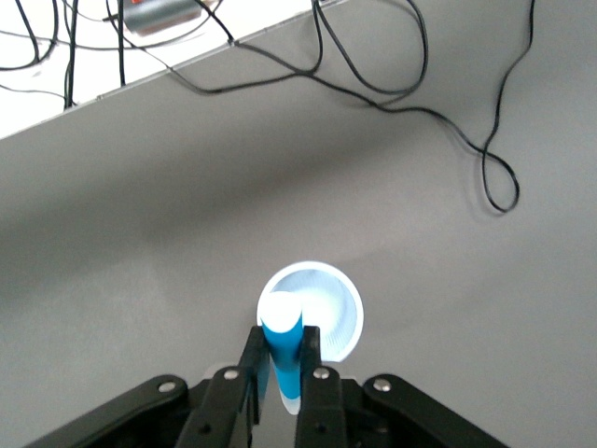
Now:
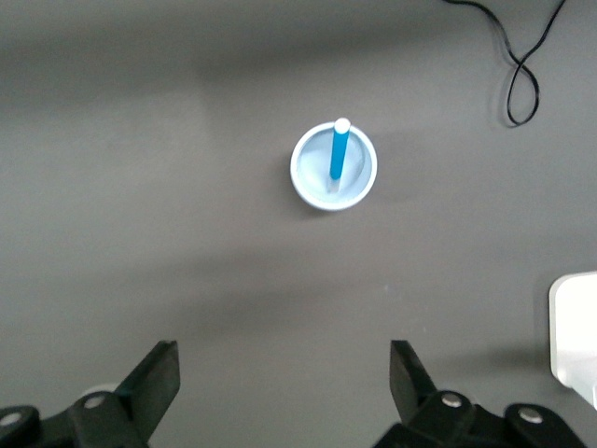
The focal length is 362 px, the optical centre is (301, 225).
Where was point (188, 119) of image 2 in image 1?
[141, 288]
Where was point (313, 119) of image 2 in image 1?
[280, 258]
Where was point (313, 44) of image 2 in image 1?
[263, 181]
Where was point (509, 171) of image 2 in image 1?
[517, 262]
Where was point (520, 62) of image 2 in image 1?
[483, 149]
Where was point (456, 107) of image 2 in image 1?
[433, 209]
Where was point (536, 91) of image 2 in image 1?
[511, 174]
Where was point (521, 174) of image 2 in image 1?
[532, 262]
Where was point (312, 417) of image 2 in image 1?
out of view
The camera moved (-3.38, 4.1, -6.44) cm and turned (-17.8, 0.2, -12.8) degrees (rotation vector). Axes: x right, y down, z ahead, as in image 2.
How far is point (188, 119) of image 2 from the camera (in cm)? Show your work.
Match in image 1: (141, 288)
Lens distortion: small
Without the rotation = (141, 288) rotated by (17.8, -0.2, 12.8) degrees = (140, 138)
Shift in x = 140 - 188 = -48 px
Pixels from centre = 140 - 301 = -161 px
Depth = (focal length * move right - pixels from centre * move ahead) / shift = (362 * (-3.38) - (-161) * (-6.44)) / (-48) = (-1223.56 - 1036.84) / (-48) = -2260.4 / (-48) = 47.1 cm
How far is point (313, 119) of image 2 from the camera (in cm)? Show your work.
Match in image 1: (280, 258)
Lens distortion: small
Without the rotation = (280, 258) rotated by (17.8, -0.2, 12.8) degrees = (284, 139)
Shift in x = 284 - 313 = -29 px
Pixels from centre = 284 - 301 = -17 px
Depth = (focal length * move right - pixels from centre * move ahead) / shift = (362 * (-3.38) - (-17) * (-6.44)) / (-29) = (-1223.56 - 109.48) / (-29) = -1333.04 / (-29) = 46.0 cm
